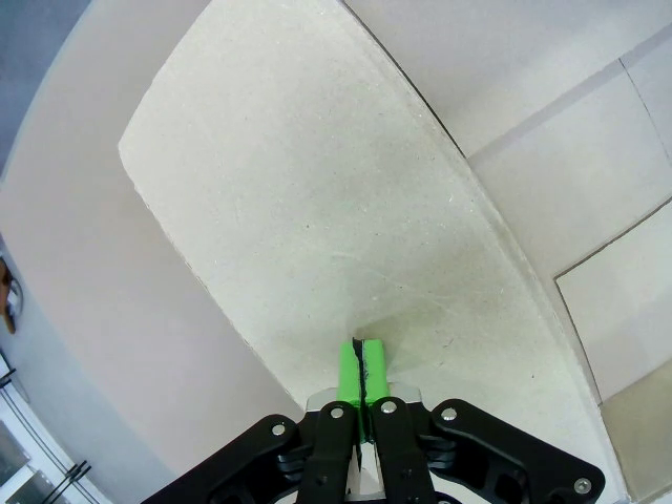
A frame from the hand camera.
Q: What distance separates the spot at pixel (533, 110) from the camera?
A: 184 mm.
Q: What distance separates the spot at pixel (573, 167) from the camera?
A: 189 mm.
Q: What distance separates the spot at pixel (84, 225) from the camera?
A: 302 mm.
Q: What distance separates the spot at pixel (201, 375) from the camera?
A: 319 mm.
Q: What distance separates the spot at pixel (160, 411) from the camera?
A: 358 mm.
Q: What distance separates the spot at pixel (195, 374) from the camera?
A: 321 mm.
